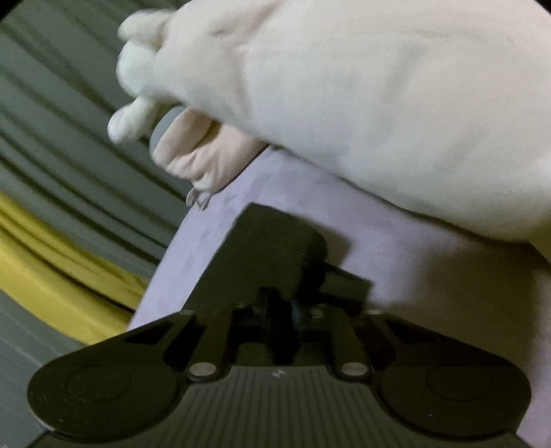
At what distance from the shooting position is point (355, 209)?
196mm

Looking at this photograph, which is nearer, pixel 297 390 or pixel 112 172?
pixel 297 390

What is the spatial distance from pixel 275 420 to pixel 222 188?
36.0 centimetres

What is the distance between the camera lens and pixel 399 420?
37mm

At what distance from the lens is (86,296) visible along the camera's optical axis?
2.516 ft

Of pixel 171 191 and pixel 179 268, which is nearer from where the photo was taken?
pixel 179 268

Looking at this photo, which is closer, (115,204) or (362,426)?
(362,426)

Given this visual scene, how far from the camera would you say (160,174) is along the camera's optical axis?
1001mm

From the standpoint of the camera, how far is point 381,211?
178 mm

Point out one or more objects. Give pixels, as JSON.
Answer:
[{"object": "pants", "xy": [272, 241]}, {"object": "pale duvet", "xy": [396, 103]}]

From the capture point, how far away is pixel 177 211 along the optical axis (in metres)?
1.057

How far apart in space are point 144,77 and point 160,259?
0.908 m

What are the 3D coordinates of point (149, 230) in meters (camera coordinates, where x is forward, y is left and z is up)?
(0.979, 0.552, 0.019)

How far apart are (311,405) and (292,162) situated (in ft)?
0.895

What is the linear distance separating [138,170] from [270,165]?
87.1 cm

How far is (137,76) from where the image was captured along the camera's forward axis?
0.225 metres

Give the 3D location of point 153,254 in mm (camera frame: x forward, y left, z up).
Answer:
(988, 539, -81)

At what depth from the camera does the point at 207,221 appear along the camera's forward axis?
360 millimetres
